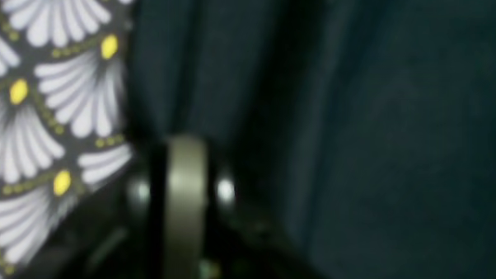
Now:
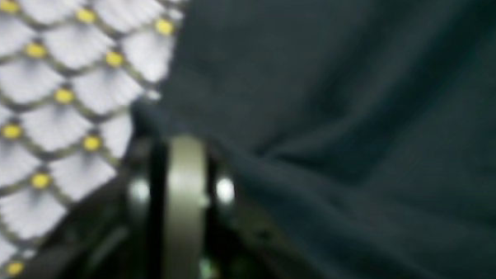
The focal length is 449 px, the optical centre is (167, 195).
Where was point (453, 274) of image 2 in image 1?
out of view
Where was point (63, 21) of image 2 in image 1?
out of view
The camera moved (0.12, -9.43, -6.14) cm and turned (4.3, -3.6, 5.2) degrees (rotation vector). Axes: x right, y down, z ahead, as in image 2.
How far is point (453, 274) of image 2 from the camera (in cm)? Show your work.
Same point in image 1: out of view, so can't triangulate
Depth ≈ 18.0 cm
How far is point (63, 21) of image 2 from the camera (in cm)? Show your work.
Same point in image 1: out of view, so can't triangulate
Depth ≈ 21.2 cm
